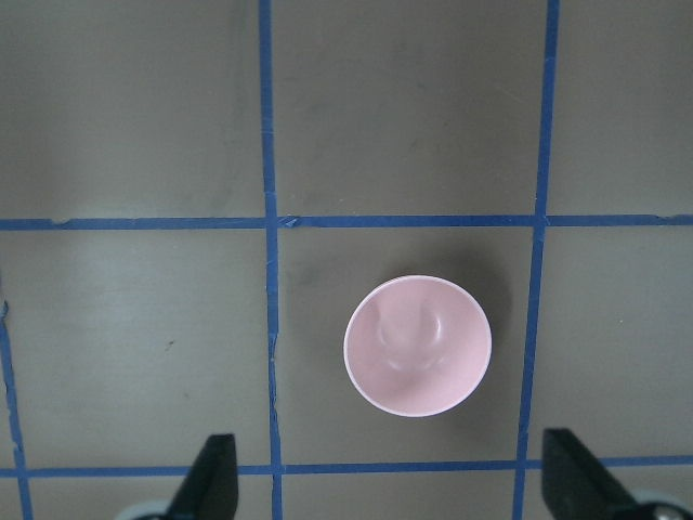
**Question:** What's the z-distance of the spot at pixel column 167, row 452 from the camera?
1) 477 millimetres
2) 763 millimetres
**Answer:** 1) 477 millimetres

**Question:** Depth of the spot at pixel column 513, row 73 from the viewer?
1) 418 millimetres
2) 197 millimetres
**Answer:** 1) 418 millimetres

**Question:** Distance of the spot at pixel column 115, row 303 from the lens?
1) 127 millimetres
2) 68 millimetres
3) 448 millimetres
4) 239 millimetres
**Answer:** 3) 448 millimetres

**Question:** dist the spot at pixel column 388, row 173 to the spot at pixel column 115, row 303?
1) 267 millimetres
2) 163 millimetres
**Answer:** 1) 267 millimetres

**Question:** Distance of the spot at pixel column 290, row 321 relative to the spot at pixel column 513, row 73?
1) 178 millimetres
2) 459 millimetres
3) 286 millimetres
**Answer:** 3) 286 millimetres

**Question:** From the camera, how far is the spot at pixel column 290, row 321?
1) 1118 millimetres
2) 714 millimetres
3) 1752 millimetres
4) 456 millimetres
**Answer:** 4) 456 millimetres

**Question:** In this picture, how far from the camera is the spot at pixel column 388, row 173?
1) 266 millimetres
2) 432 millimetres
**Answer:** 2) 432 millimetres

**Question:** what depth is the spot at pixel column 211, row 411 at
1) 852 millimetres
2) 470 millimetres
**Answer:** 2) 470 millimetres

